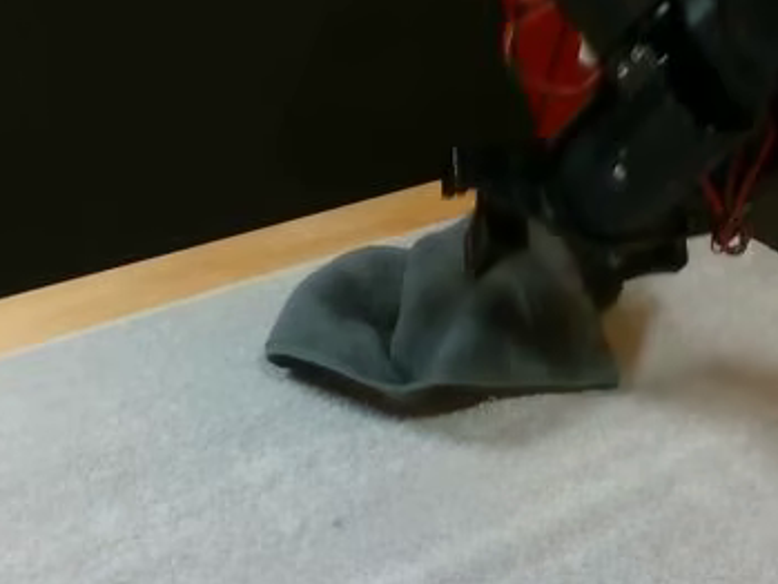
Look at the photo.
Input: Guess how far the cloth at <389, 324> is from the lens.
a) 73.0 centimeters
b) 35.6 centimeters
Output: a
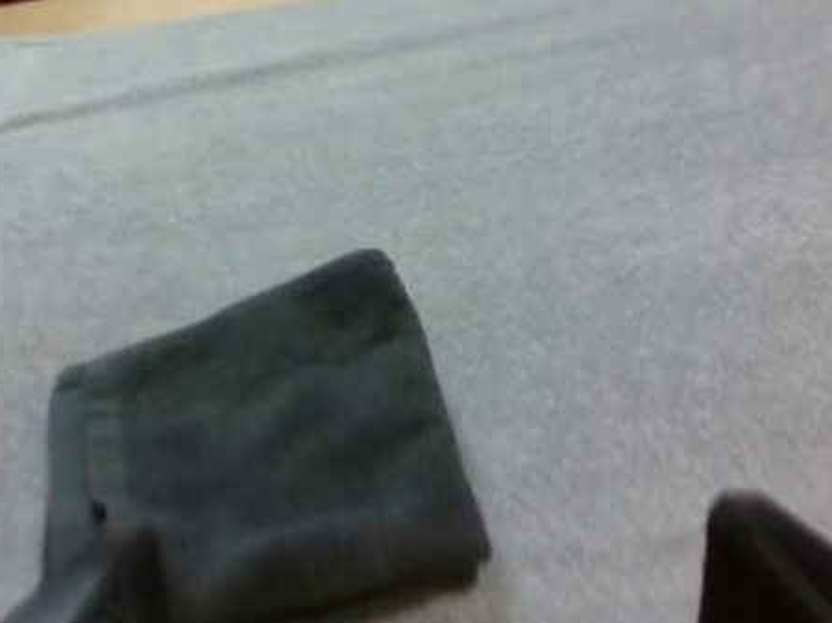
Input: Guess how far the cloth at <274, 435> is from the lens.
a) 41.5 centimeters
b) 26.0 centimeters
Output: a
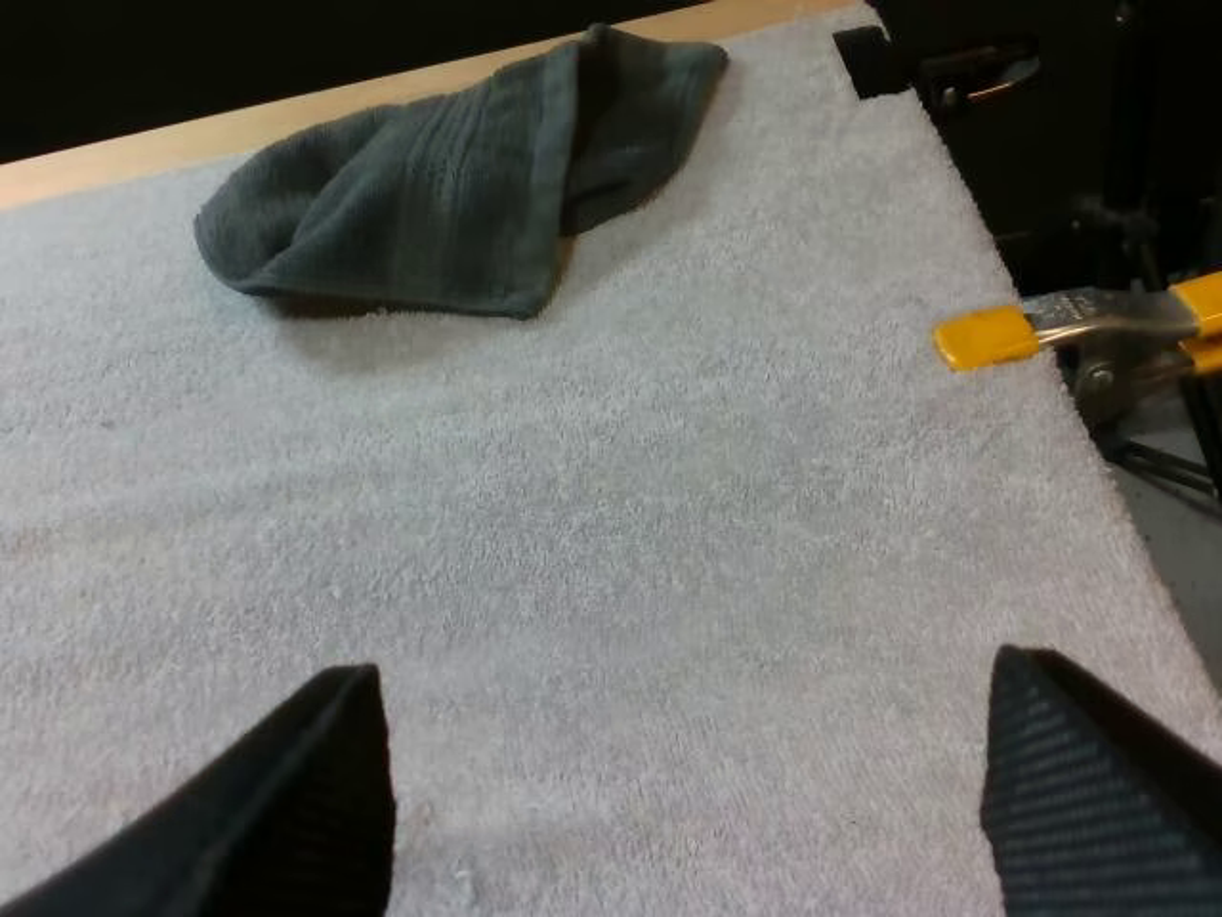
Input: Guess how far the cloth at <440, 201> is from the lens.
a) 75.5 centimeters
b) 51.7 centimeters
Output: b
